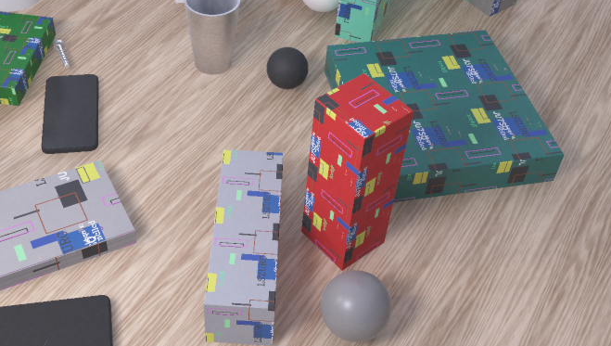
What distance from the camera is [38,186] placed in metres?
0.934

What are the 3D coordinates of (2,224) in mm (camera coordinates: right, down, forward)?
(-336, 57, 894)

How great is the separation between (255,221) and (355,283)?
0.128 meters

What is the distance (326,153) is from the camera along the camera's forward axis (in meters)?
0.825

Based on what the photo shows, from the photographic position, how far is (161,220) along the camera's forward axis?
0.943 meters

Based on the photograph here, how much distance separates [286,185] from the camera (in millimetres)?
993

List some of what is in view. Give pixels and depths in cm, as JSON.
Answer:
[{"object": "box", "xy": [245, 249], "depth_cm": 83.6}]

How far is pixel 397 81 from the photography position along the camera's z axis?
1.069 meters

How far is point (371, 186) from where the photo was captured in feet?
2.730

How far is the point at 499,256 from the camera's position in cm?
94.2

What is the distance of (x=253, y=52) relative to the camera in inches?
45.87

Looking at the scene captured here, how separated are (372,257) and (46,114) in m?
0.455

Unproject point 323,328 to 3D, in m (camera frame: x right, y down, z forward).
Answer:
(0.018, 0.163, 0.859)
